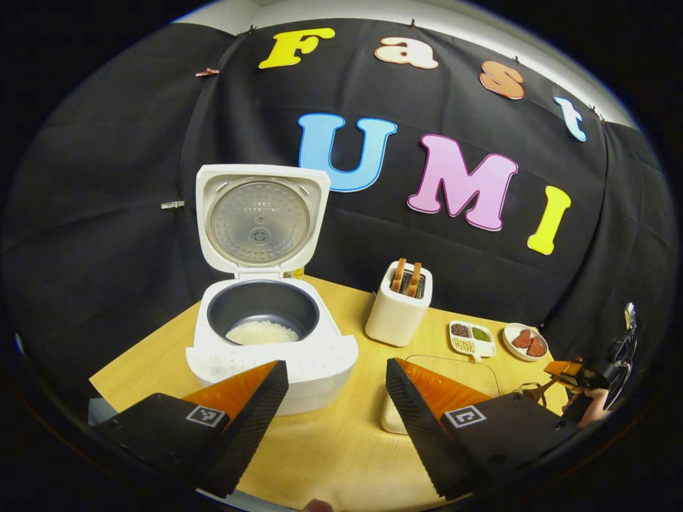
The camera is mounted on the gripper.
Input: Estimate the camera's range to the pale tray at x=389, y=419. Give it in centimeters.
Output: 28.7 cm
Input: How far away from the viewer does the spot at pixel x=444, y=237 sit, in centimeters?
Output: 70.3 cm
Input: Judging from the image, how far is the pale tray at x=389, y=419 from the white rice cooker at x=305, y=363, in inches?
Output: 8.6 in
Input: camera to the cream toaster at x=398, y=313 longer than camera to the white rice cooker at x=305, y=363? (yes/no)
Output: yes
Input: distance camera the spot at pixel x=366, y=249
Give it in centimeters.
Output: 77.4 cm
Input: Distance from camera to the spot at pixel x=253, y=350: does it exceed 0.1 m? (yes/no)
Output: yes
